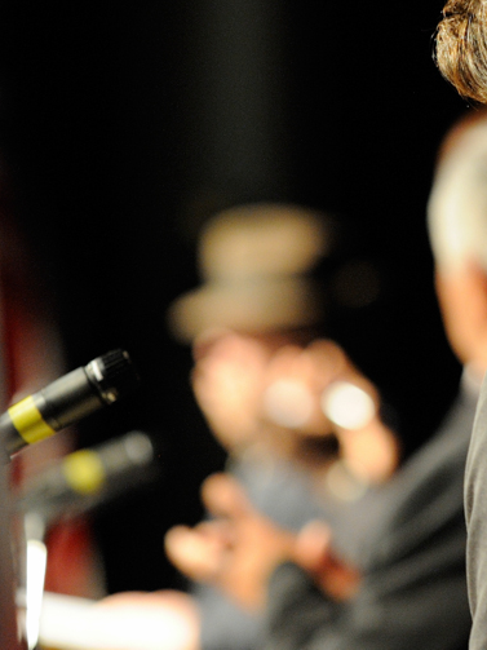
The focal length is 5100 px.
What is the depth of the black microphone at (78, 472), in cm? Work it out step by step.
Opposite edges: (17, 509), (153, 444)
Physical size parallel to the image plane ~ 10.8 cm
Size in pixels = sqrt((153 - 17)**2 + (509 - 444)**2) = 151 px
Distance from the camera = focal length * physical size / size in pixels = 5100 * 10.8 / 151 = 364.8 cm
